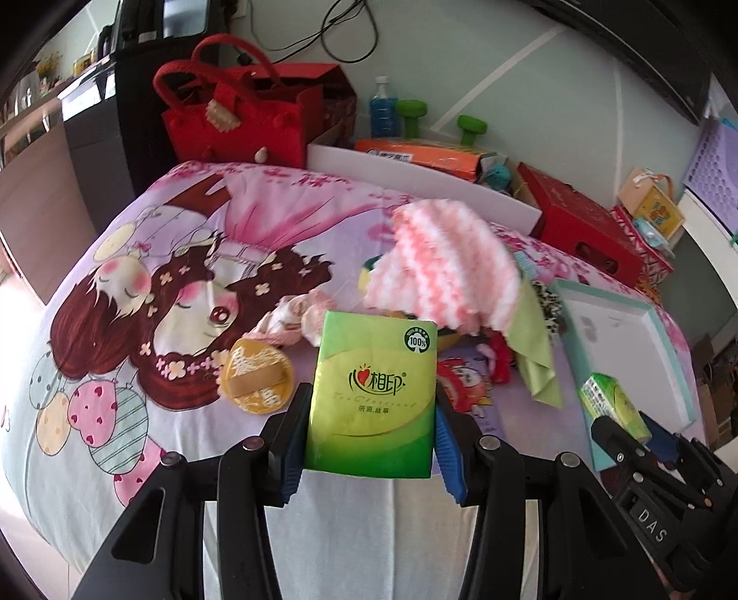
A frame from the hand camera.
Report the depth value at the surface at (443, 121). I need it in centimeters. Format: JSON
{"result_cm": 55.6}
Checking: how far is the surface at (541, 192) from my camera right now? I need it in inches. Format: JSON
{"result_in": 18.0}
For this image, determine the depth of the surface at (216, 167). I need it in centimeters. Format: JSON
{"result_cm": 37.0}
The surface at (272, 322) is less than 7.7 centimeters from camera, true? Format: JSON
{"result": false}
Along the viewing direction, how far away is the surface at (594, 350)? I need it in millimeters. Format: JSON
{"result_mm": 264}
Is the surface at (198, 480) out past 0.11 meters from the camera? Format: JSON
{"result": false}
